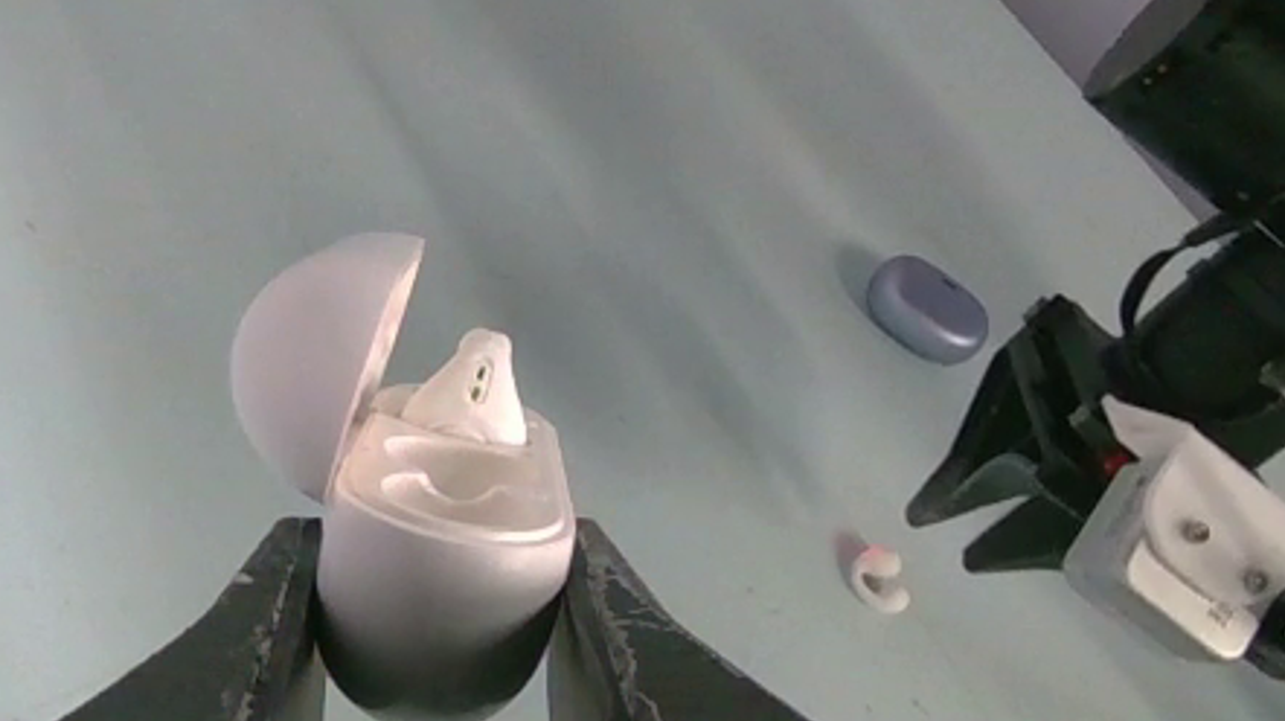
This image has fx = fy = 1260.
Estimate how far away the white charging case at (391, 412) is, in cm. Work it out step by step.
True span ≈ 4.3 cm
Opposite edges: (330, 248), (484, 662)
Span in the image = sqrt((484 - 330)^2 + (662 - 248)^2) = 442 px
Depth = focal length * true span / span in the image = 1260 * 4.3 / 442 = 12.3 cm
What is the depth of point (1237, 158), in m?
0.348
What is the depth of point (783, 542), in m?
0.530
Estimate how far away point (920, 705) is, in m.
0.506
